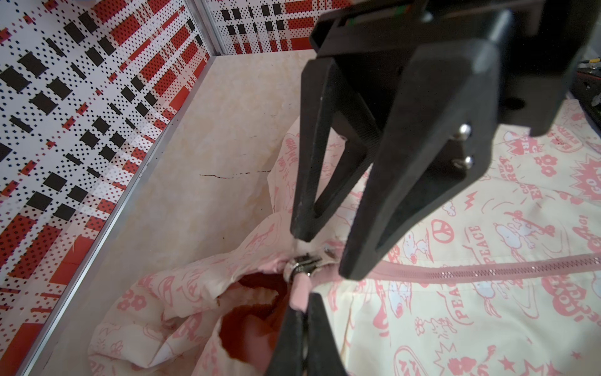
<question>Identify whichever of pixel (x=319, y=91) and pixel (x=447, y=307) lies farther from the camera.</question>
<answer>Pixel (x=447, y=307).</answer>
<question>please estimate depth for pixel (x=307, y=346)
Report lengths in millimetres.</question>
<answer>72 millimeters.</answer>
<question>Estimate the distance from the camera to pixel (x=504, y=173). Report lengths in millimetres.</question>
<answer>290 millimeters.</answer>
<question>Depth estimate for pixel (x=291, y=13), please. Report lengths in millimetres.</question>
<answer>536 millimeters.</answer>
<question>Range to pixel (x=194, y=60) (millimetres)?</question>
<answer>550 millimeters.</answer>
